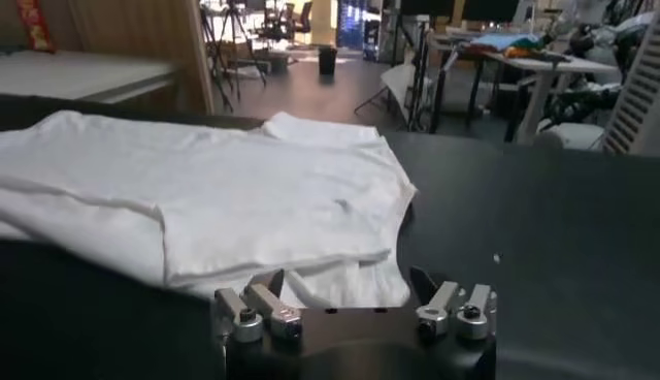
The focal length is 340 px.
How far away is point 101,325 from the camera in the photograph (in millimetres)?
240

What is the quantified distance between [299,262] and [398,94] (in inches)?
118.81

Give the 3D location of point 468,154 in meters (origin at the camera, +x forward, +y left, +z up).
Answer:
(0.510, -0.206, 0.062)

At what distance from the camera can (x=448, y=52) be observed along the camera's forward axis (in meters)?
1.96

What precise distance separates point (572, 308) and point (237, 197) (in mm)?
324

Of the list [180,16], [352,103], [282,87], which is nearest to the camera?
[180,16]

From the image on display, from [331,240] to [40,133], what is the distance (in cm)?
51.5

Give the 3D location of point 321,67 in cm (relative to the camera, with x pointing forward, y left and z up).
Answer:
(518.5, 16.3, 195.8)

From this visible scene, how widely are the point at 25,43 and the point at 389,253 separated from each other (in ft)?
6.17

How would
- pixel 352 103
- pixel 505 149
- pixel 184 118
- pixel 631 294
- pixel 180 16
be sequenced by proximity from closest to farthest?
pixel 631 294 < pixel 505 149 < pixel 184 118 < pixel 180 16 < pixel 352 103

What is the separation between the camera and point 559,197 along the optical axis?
407 millimetres

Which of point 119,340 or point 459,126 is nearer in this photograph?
point 119,340

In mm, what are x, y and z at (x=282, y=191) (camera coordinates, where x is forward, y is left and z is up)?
(388, 57, 5)

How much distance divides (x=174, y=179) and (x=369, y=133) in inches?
12.13

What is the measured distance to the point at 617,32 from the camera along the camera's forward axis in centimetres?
186.9

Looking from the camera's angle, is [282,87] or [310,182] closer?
[310,182]

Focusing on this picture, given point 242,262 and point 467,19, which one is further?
point 467,19

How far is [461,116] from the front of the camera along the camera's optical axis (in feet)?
10.95

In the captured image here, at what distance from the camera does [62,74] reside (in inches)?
37.02

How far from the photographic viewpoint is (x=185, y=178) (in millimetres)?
412

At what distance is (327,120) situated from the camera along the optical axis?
10.601 ft

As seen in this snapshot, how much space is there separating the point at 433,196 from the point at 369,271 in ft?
0.53

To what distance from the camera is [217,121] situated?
0.61 metres
